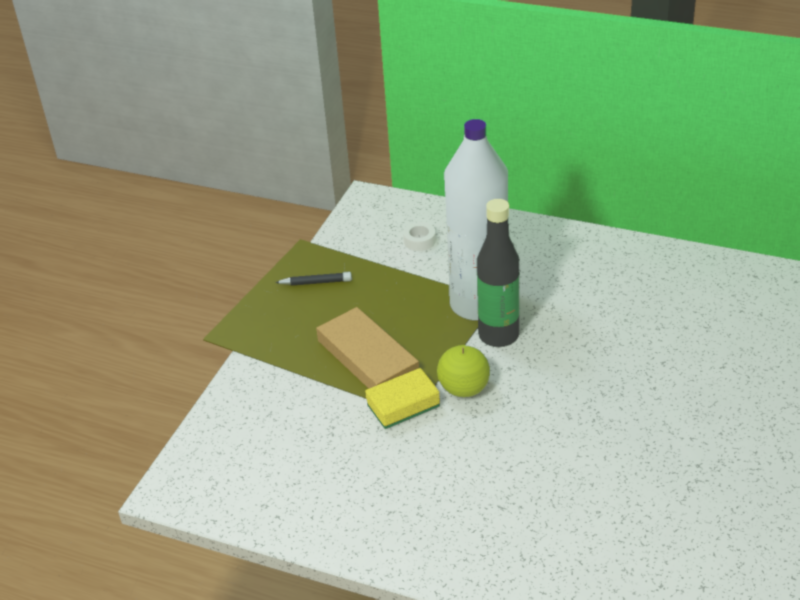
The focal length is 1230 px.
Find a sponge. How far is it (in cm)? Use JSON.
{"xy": [402, 398], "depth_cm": 166.5}
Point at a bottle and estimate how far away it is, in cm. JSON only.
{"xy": [498, 280], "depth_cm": 169.8}
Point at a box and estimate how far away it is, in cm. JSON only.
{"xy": [365, 348], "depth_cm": 175.0}
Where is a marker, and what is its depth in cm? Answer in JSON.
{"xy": [316, 279], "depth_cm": 190.0}
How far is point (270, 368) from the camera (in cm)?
177.4
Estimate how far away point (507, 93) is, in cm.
211.2
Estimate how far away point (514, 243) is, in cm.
196.2
